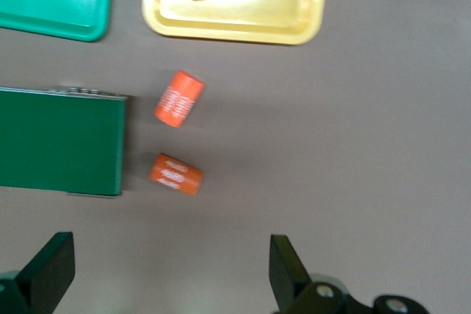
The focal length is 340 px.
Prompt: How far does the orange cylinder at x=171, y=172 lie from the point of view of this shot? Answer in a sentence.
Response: The distance between the lens and the orange cylinder at x=171, y=172 is 546mm.

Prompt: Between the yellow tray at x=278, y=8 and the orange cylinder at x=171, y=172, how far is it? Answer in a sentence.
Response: The yellow tray at x=278, y=8 lies at a distance from the orange cylinder at x=171, y=172 of about 311mm.

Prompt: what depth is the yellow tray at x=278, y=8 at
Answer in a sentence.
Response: By my estimate, the yellow tray at x=278, y=8 is 520mm from the camera.

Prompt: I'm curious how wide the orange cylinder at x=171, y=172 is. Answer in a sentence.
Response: Edge to edge, the orange cylinder at x=171, y=172 spans 45mm.

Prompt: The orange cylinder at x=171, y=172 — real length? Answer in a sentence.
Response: The true length of the orange cylinder at x=171, y=172, not its pixel size, is 81mm.

